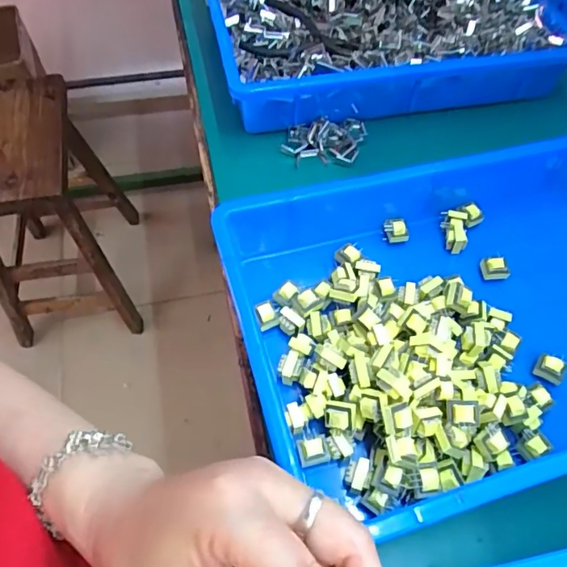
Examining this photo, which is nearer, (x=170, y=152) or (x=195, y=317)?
(x=195, y=317)

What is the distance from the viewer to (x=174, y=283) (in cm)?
132.1

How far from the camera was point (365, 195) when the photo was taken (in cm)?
40.1

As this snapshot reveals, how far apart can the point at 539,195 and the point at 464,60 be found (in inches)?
5.88

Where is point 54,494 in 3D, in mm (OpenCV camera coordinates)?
(-103, 95, 228)

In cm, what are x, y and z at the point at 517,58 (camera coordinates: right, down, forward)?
(22.7, -21.8, 47.6)

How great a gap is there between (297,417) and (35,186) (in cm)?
71.4

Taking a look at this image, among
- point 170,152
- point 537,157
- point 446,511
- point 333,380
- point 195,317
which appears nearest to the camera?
point 446,511

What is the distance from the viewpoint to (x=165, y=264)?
1346 millimetres

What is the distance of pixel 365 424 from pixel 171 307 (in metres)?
0.945

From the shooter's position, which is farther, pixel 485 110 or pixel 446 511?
pixel 485 110

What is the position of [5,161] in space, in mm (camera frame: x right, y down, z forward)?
(-482, -212, 885)

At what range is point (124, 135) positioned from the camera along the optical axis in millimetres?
1625

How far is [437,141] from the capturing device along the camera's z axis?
540 millimetres

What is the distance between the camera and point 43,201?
825mm

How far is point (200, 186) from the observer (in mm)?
1359

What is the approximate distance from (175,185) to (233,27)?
0.880m

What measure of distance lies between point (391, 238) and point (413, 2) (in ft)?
1.098

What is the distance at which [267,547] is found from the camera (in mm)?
170

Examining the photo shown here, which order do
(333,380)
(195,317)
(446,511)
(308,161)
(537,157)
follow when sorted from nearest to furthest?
1. (446,511)
2. (333,380)
3. (537,157)
4. (308,161)
5. (195,317)

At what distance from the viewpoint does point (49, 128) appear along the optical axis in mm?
922

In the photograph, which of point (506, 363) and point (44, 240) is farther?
point (44, 240)

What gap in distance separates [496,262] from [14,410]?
350mm
